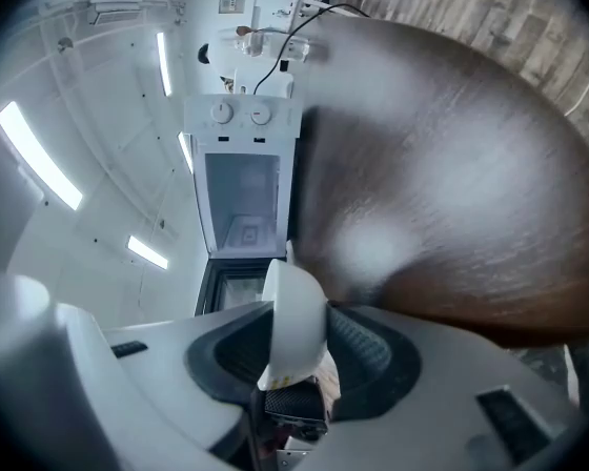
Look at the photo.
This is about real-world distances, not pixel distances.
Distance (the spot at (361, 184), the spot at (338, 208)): 5.2 centimetres
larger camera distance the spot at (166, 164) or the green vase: no green vase visible
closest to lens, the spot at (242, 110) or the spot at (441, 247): the spot at (441, 247)
